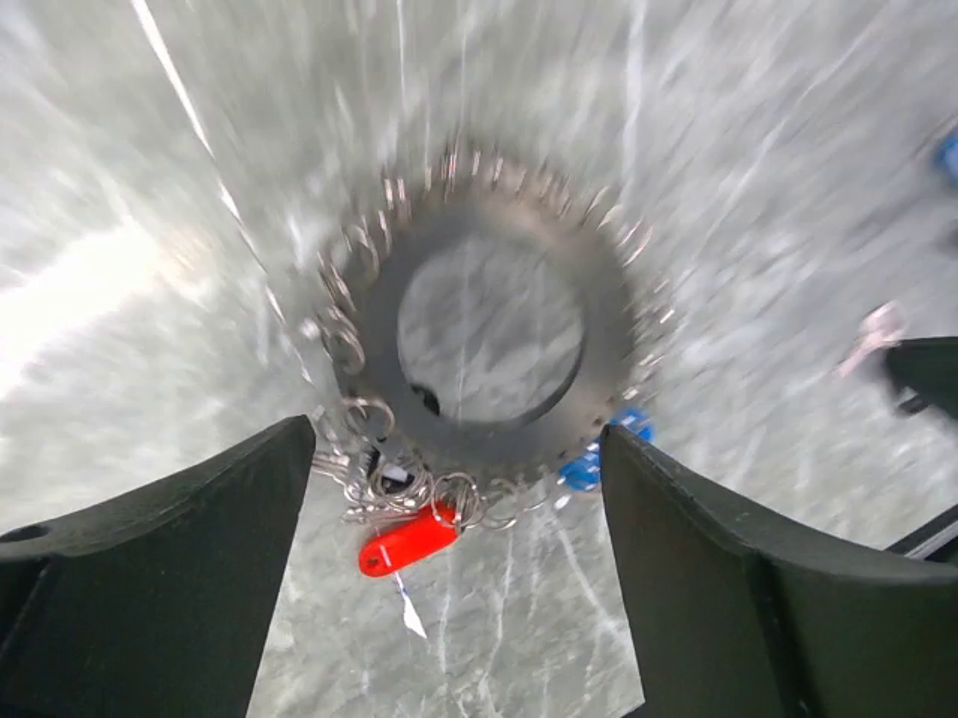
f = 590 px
When the gripper slides sideways to push the blue key seen at (580, 474), which side of the gripper leads, left or right, from the camera's view? Return JSON. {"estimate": "right"}
Using only one horizontal arrow key, which one, left or right, walks a crosshair from the red key seen at (416, 539) onto the blue key seen at (580, 474)? Return JSON. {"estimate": "right"}
